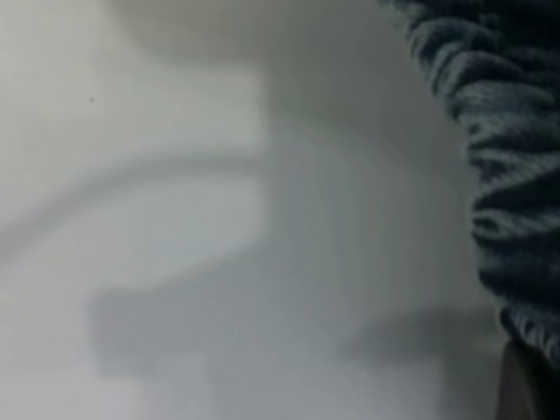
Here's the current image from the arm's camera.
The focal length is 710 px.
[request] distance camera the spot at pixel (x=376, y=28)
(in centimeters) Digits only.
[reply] 15.3
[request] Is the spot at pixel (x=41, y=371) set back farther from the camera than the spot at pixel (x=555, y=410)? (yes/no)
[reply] yes
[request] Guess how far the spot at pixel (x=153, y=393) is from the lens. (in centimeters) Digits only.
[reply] 15.5
